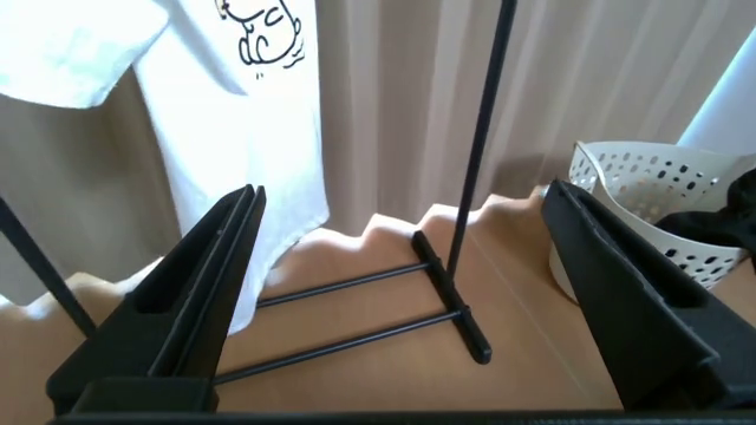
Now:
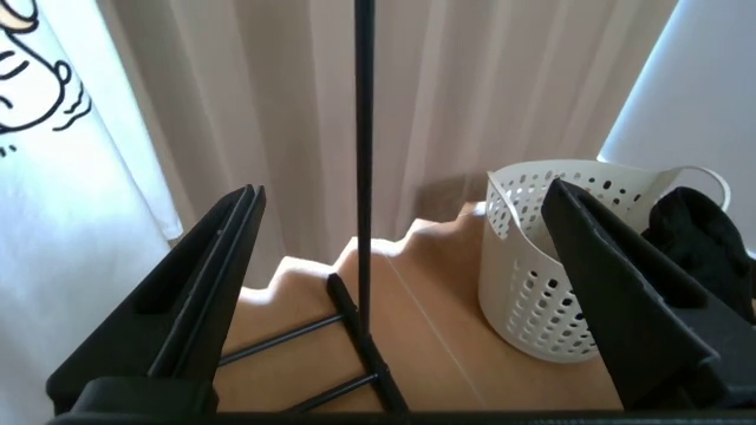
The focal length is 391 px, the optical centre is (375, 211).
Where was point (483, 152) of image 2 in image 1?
[562, 135]
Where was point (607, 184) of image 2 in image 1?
[684, 168]
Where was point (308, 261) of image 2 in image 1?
[395, 219]
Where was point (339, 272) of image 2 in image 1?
[423, 230]
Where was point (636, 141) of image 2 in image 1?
[713, 136]
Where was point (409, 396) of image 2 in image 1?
[485, 335]
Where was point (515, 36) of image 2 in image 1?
[609, 26]
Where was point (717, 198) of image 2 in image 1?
out of view
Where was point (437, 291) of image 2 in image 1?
[510, 255]
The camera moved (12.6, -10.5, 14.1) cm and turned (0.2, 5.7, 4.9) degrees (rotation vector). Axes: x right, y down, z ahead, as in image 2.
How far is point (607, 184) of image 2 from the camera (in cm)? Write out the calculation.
Same point in image 1: (684, 168)
Lens distortion: small
Without the rotation = (684, 168) rotated by (-0.2, -5.7, -4.9) degrees = (621, 149)
Shift in y = 149 − 184 = -35 px
Pixels from centre = 149 − 211 = -62 px
Depth = (focal length × move down − pixels from centre × move ahead) / shift = (391 × (-10.5) − (-62) × 14.1) / (-35) = (-4105.5 − (-874.2)) / (-35) = -3231.3 / (-35) = 92.3 cm
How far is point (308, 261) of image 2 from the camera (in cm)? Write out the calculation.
Same point in image 1: (395, 219)
Lens distortion: small
Without the rotation = (395, 219) rotated by (-0.2, -5.7, -4.9) degrees = (357, 220)
Shift in x = 357 − 308 = 49 px
Pixels from centre = 357 − 375 = -18 px
Depth = (focal length × move right − pixels from centre × move ahead) / shift = (391 × 12.6 − (-18) × 14.1) / 49 = (4926.6 − (-253.8)) / 49 = 5180.4 / 49 = 105.7 cm
